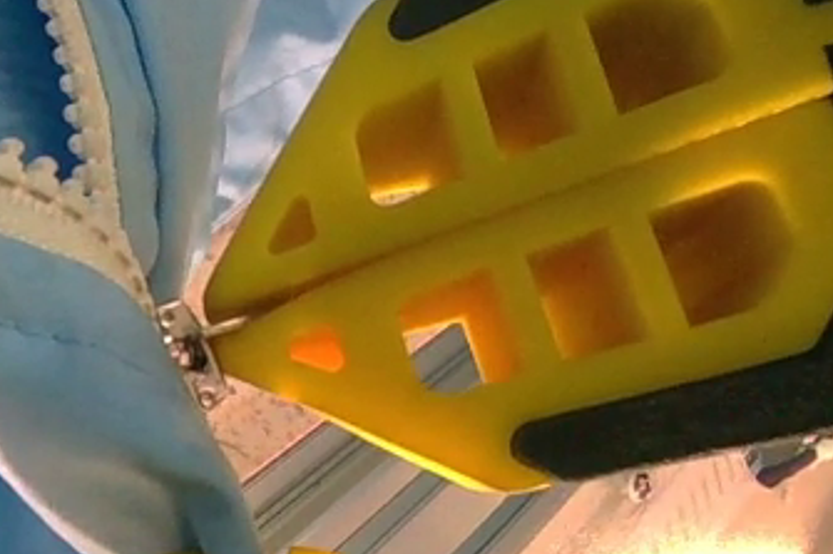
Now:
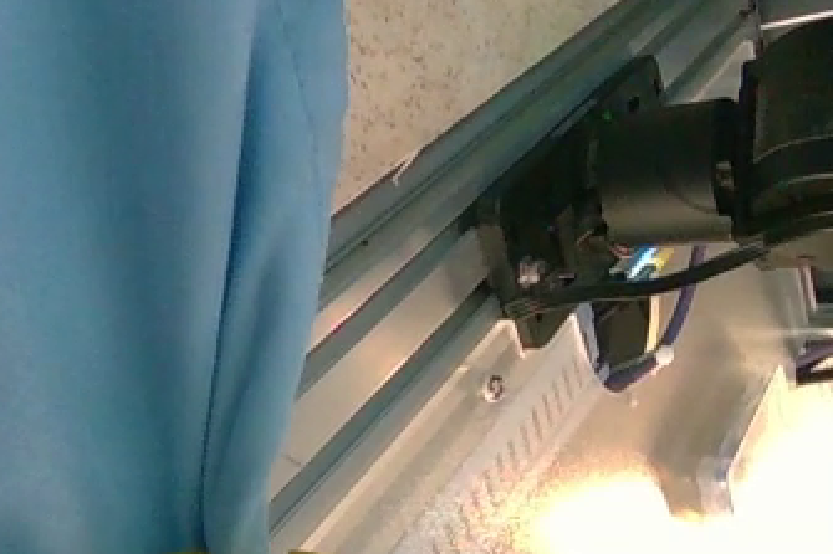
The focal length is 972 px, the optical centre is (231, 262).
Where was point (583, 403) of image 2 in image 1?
[733, 499]
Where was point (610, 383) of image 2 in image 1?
[763, 478]
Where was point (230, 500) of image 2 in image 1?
moved
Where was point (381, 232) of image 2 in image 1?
hidden
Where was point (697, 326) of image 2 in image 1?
out of view
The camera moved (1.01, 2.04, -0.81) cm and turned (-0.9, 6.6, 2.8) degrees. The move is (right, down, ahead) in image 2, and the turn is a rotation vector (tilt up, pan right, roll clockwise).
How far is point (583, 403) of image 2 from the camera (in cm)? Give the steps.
In image 1: (733, 499)
Lens distortion: small
Corrected for the turn = (733, 499) rotated by (0.9, -6.6, -2.8) degrees = (607, 451)
Shift in y = 451 - 403 = 48 px
Pixels from centre = 451 - 262 = 189 px
Depth = (focal length * move down - pixels from centre * move ahead) / shift = (972 * 2.04 - 189 * (-0.81)) / 48 = (1982.88 - (-153.09)) / 48 = 2135.97 / 48 = 44.5 cm
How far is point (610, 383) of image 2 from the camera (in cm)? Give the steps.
In image 1: (763, 478)
Lens distortion: small
Corrected for the turn = (763, 478) rotated by (0.9, -6.6, -2.8) degrees = (633, 429)
Shift in y = 429 - 383 = 46 px
Pixels from centre = 429 - 262 = 167 px
Depth = (focal length * move down - pixels from centre * move ahead) / shift = (972 * 2.04 - 167 * (-0.81)) / 46 = (1982.88 - (-135.27)) / 46 = 2118.15 / 46 = 46.0 cm
